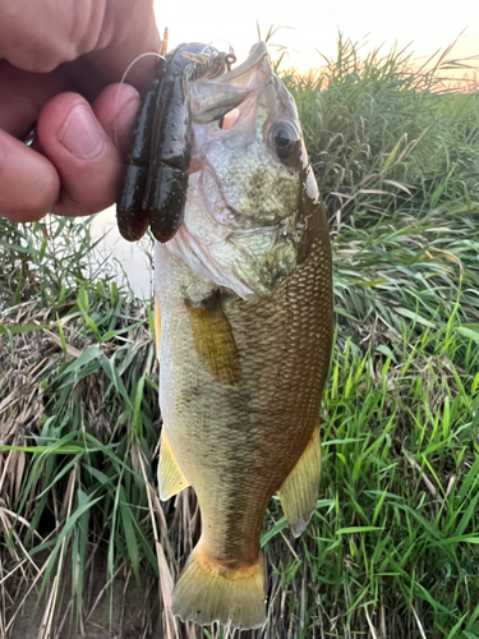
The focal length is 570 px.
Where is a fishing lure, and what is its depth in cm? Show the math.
Pixel: (165, 145)
Endpoints: (137, 239), (196, 42)
Size in pixels = sqrt((196 - 137)^2 + (239 - 42)^2) = 206 px
True size: about 5.7 cm
Distance = focal length * true size / size in pixels = 570 * 5.7 / 206 = 15.8 cm
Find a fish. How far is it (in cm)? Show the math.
Pixel: (242, 334)
Endpoints: (231, 625), (262, 42)
Size in pixels = sqrt((262 - 231)^2 + (625 - 42)^2) = 584 px
True size: about 19.9 cm
Distance = focal length * true size / size in pixels = 570 * 19.9 / 584 = 19.4 cm
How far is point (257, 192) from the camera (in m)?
0.185
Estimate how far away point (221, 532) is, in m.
0.221
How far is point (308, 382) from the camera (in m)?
0.198
